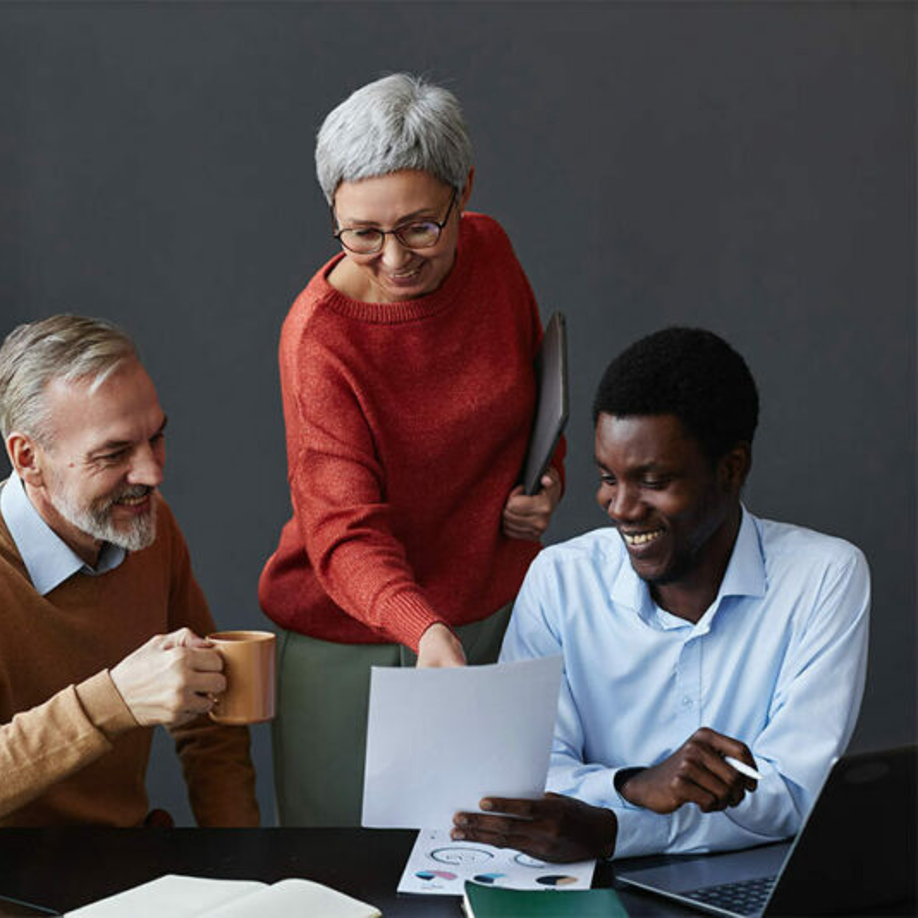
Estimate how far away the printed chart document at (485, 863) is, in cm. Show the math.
Edge pixels: (406, 862), (595, 873)
True span ≈ 22.1 cm
Span in the image = √((595 - 406)² + (873 - 862)²) = 189 px
Focal length ≈ 2900 px
Distance from the camera = focal length × true span / span in the image = 2900 × 22.1 / 189 = 339.1 cm
